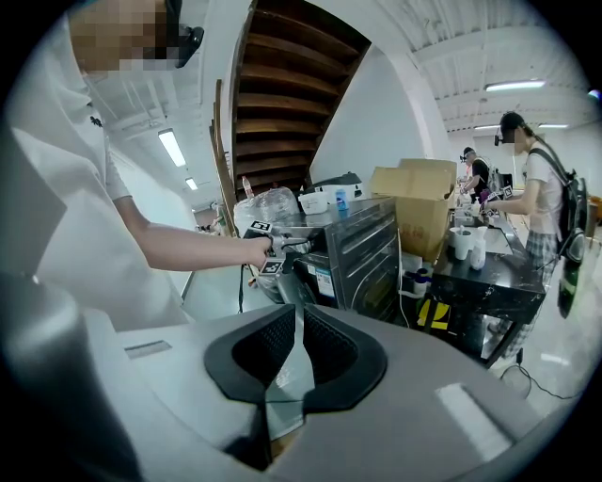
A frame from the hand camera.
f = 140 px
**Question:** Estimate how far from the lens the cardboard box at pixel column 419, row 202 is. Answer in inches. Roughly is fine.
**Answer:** It's 28 in away.

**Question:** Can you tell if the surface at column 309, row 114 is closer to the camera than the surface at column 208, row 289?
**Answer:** Yep.

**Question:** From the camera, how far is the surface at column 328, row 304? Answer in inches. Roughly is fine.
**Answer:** 19 in or so.

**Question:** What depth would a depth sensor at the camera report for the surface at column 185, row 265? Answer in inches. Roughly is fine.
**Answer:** Depth: 10 in.

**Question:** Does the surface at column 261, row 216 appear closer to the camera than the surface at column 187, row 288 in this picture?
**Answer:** Yep.

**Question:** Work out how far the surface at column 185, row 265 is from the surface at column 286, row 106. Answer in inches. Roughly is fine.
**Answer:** I get 66 in.

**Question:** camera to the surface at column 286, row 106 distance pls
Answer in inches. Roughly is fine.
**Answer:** Approximately 46 in.

